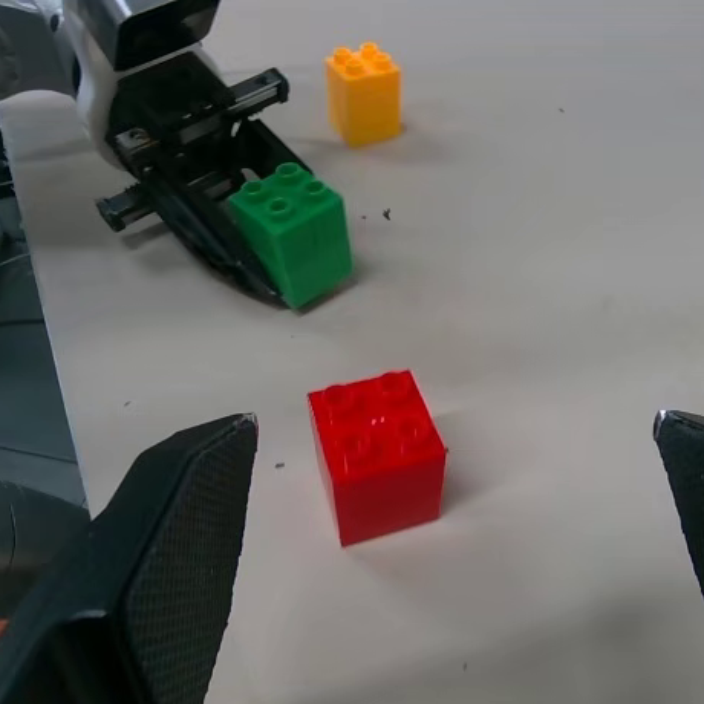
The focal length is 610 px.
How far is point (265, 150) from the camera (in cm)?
26.7
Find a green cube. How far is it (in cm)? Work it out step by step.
Location: (290, 215)
Edge pixels: (267, 177), (336, 286)
Apparent size = sqrt((336 - 267)^2 + (286 - 177)^2) = 129 px
Physical size: about 4.7 cm
Distance = focal length * physical size / apparent size = 610 * 4.7 / 129 = 22.2 cm
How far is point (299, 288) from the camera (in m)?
0.22
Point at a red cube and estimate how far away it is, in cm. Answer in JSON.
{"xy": [381, 450], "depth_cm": 15.6}
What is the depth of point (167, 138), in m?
0.24
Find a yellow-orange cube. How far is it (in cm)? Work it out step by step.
Location: (361, 77)
Edge pixels: (360, 45), (369, 143)
Apparent size = sqrt((369 - 360)^2 + (143 - 45)^2) = 98 px
Physical size: about 4.9 cm
Distance = focal length * physical size / apparent size = 610 * 4.9 / 98 = 30.5 cm
